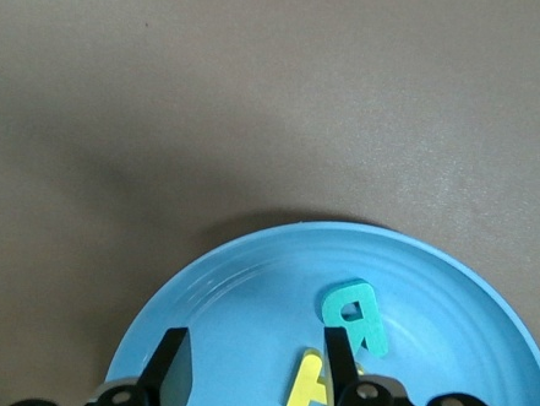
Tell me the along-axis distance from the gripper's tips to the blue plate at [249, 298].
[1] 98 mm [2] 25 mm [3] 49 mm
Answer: 3
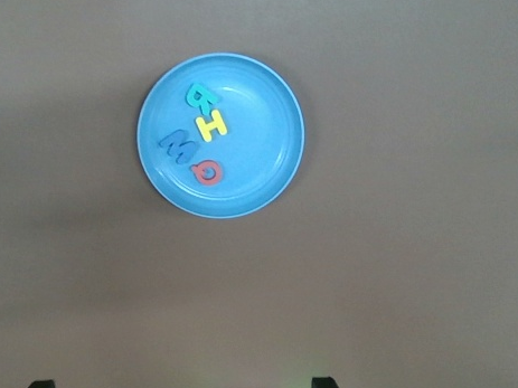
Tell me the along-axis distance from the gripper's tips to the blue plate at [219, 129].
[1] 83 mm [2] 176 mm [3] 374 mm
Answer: 3
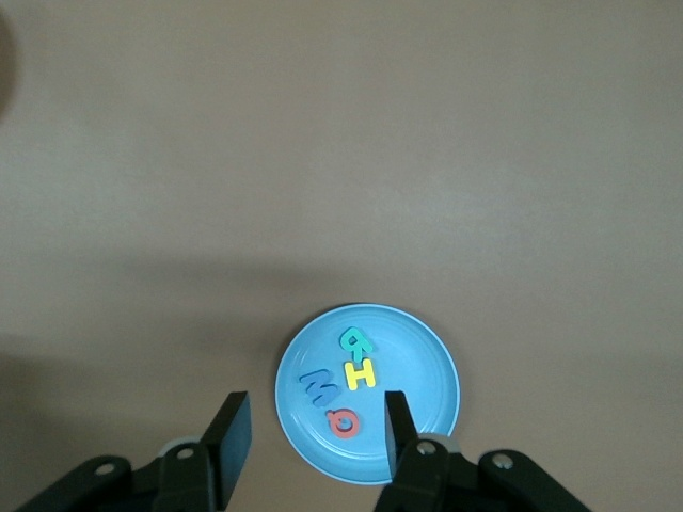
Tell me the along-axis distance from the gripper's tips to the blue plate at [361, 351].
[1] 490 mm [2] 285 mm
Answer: 2
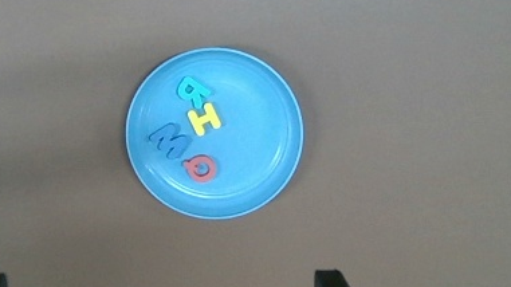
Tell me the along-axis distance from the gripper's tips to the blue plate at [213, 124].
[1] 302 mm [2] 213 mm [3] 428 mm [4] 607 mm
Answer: 3
